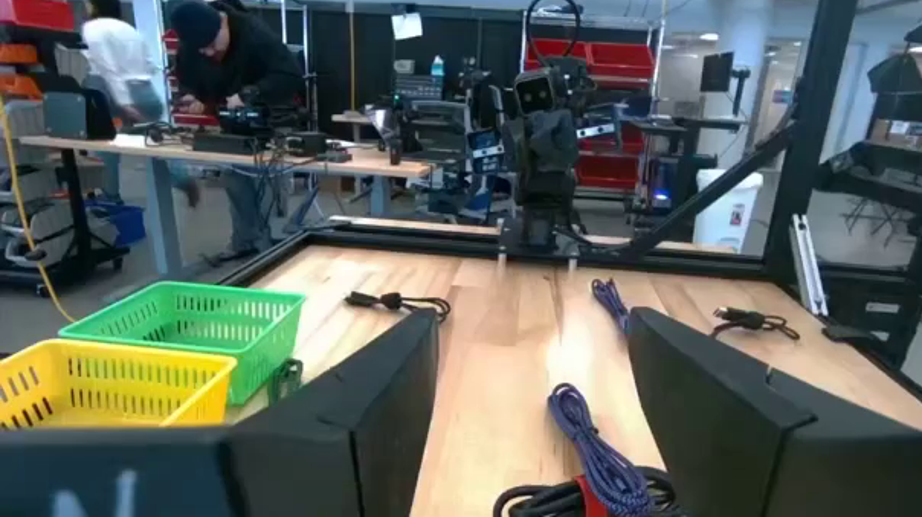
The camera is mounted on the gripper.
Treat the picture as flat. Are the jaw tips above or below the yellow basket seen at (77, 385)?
above
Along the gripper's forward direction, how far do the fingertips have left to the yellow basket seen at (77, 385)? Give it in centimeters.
19.8cm
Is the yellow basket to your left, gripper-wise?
yes
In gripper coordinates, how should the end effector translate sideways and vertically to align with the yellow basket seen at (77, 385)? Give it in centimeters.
left by 30.9cm, down by 15.7cm
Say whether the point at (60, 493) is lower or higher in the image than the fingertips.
lower
